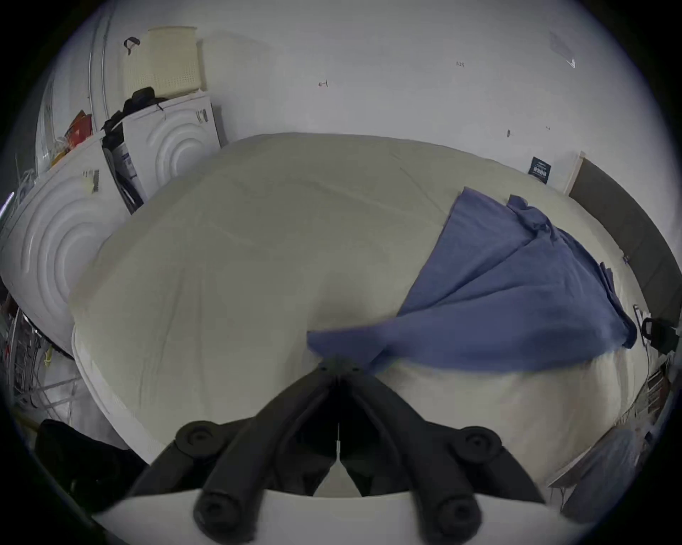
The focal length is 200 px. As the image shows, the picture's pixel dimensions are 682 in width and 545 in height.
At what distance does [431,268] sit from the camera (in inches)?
8.79

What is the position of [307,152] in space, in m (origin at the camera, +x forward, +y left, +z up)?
(0.553, 0.106, 0.381)

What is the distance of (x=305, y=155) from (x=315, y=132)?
0.524m

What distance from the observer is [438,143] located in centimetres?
80.2

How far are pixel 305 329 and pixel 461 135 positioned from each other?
1.127m

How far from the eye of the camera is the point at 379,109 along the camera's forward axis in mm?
742

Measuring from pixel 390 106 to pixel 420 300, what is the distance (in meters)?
0.984

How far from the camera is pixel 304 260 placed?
235 mm

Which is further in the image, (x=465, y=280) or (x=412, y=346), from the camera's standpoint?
(x=465, y=280)

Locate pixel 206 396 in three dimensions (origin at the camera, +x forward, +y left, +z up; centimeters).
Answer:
(13.0, 12.0, -10.9)

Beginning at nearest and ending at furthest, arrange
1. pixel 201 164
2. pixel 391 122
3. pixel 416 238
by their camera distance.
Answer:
pixel 416 238 < pixel 201 164 < pixel 391 122

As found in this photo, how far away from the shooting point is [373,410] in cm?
6.5

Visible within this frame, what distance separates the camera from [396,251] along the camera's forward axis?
243 mm

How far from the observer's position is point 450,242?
251 mm

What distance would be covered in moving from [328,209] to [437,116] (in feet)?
2.971

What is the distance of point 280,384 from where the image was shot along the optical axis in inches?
5.72

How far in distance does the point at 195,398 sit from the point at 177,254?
227 mm

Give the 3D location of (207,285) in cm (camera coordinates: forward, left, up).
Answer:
(21.1, 16.4, -1.5)

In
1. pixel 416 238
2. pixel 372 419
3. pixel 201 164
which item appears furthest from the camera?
pixel 201 164

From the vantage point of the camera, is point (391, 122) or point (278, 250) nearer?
point (278, 250)

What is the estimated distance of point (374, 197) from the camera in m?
0.337

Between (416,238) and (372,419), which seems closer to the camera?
(372,419)

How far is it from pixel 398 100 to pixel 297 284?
1002 millimetres
